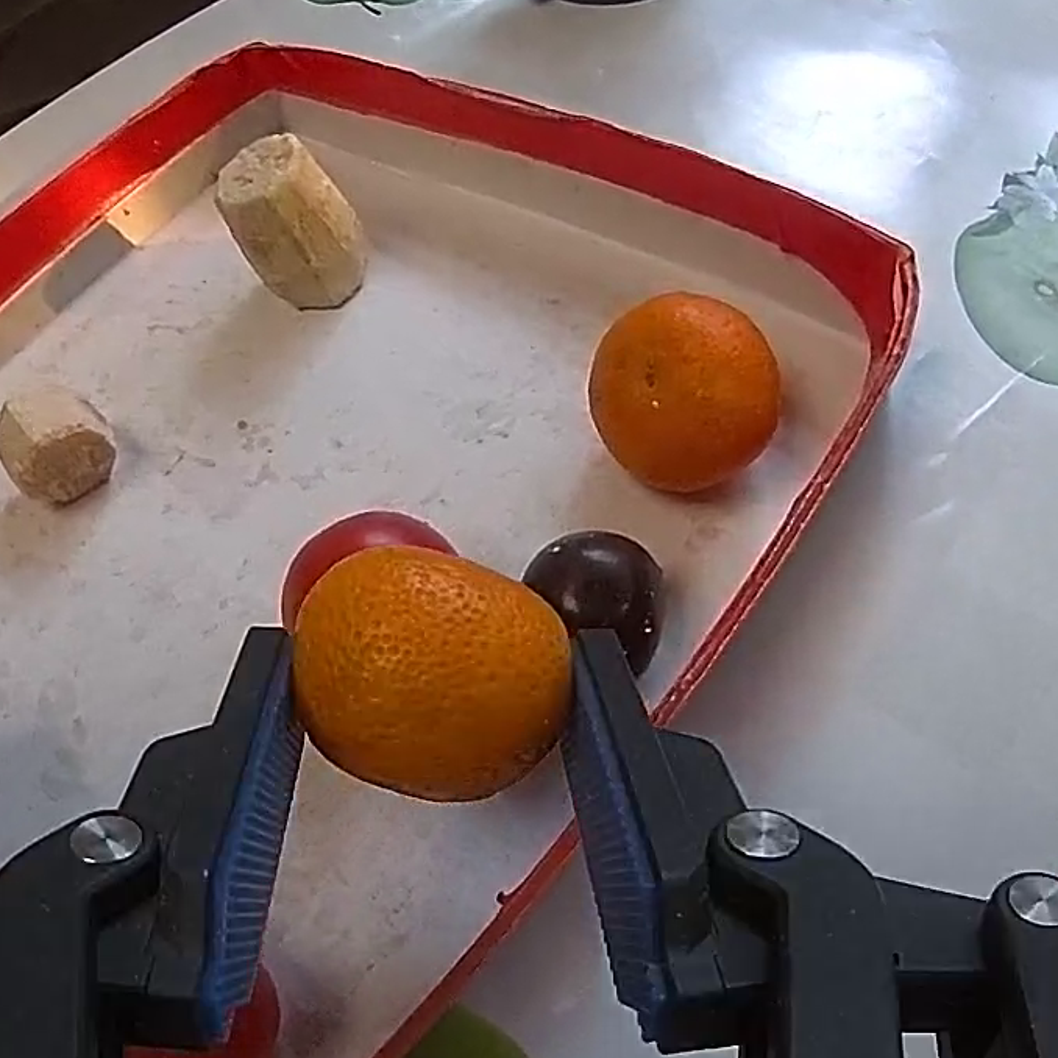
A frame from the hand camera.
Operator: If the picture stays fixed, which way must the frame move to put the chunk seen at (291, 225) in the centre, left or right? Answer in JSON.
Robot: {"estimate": "left"}
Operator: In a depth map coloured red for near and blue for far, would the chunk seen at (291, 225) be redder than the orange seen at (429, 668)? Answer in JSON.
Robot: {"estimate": "no"}
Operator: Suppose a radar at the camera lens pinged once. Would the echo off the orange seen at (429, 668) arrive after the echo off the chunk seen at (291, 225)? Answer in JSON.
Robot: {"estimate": "no"}
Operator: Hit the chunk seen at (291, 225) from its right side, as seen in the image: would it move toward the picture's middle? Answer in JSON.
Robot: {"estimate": "no"}
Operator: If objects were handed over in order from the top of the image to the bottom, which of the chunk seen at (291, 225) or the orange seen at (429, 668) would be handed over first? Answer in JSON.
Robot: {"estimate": "the chunk"}
